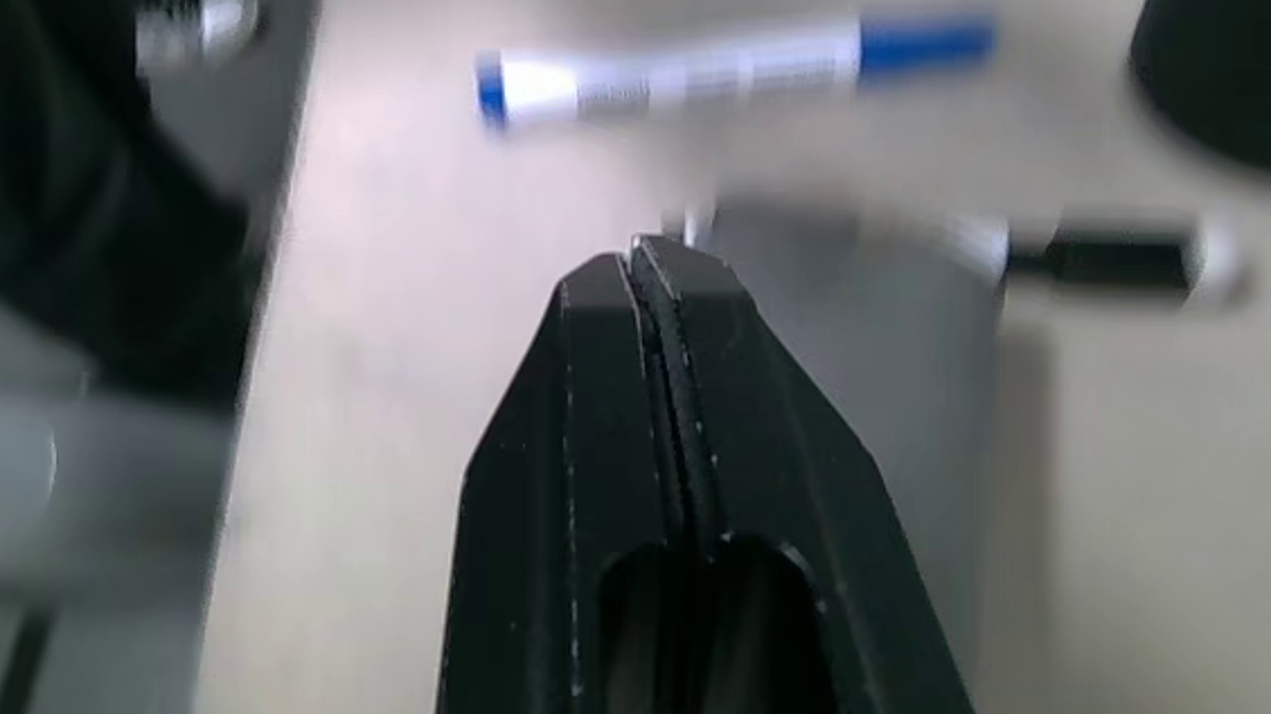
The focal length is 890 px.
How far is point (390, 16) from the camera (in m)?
0.237
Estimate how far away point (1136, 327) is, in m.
0.153
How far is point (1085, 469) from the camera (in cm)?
14.2
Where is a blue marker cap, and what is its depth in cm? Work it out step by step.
Position in the image: (952, 41)
Endpoints: (861, 48), (991, 44)
Size in pixels = √((991 - 861)² + (48 - 44)²) = 130 px
True size ≈ 2.8 cm
Distance from the camera = focal length · true size / size in pixels = 890 · 2.8 / 130 = 19.2 cm
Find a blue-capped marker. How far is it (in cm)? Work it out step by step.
Position in the image: (846, 52)
Endpoints: (478, 94), (995, 40)
Size in pixels = √((995 - 478)² + (94 - 40)²) = 520 px
True size ≈ 11.6 cm
Distance from the camera = focal length · true size / size in pixels = 890 · 11.6 / 520 = 19.9 cm
